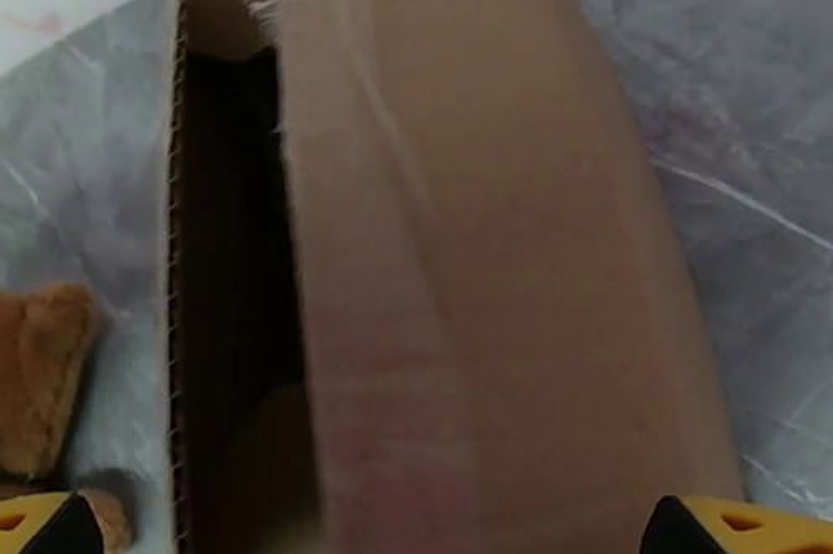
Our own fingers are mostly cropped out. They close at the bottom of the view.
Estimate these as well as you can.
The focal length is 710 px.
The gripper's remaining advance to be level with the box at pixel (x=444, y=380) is 1.0 inches.
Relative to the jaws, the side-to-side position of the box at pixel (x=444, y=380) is 0.4 inches to the right.
